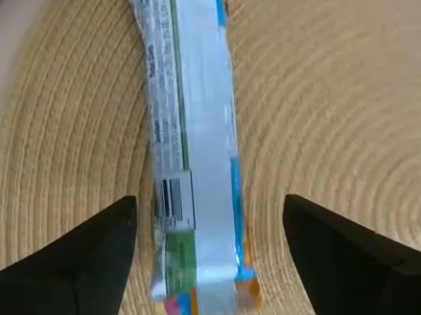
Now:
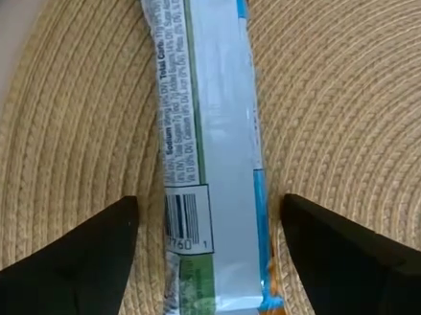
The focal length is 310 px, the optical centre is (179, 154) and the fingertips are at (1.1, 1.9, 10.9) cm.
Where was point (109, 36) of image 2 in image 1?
[104, 39]
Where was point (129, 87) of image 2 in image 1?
[122, 85]
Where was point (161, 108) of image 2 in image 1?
[150, 103]
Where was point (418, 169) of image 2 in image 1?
[375, 161]
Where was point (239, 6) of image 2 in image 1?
[219, 15]
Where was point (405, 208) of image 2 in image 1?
[363, 194]
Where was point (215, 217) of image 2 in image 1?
[197, 199]
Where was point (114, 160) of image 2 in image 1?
[108, 150]
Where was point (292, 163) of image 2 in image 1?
[266, 154]
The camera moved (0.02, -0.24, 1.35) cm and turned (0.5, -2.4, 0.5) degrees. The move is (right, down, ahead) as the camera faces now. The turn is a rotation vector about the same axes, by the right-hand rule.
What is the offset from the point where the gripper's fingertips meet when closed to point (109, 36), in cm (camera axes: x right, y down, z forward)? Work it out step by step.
In image 1: (104, 39)
Lens distortion: small
With the camera's turn undone = (104, 39) rotated by (-0.5, 2.4, -0.5) degrees = (117, 44)
Shift in x = 117 − 109 = 8 px, too small to triangulate
Depth ≈ 11.1 cm
Right of the camera = (x − centre x) × depth ÷ focal length = (109 − 179) × 11.1 ÷ 310 = -2.5 cm
Down from the camera = (y − centre y) × depth ÷ focal length = (36 − 154) × 11.1 ÷ 310 = -4.2 cm
Offset = (right, down, depth) − fingertips = (-2.5, -4.2, 11.1) − (1.1, 1.9, 10.9) = (-3.6, -6.1, 0.2) cm
Between the fingers? no
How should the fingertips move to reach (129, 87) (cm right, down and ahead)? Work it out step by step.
In image 1: (122, 85)
Lens distortion: small
With the camera's turn undone = (122, 85) rotated by (-0.5, 2.4, -0.5) degrees = (135, 89)
Shift in x = 135 − 129 = 6 px, too small to triangulate
Depth ≈ 11.1 cm
Right of the camera = (x − centre x) × depth ÷ focal length = (129 − 179) × 11.1 ÷ 310 = -1.8 cm
Down from the camera = (y − centre y) × depth ÷ focal length = (87 − 154) × 11.1 ÷ 310 = -2.4 cm
Offset = (right, down, depth) − fingertips = (-1.8, -2.4, 11.1) − (1.1, 1.9, 10.9) = (-2.9, -4.3, 0.2) cm
Between the fingers? no
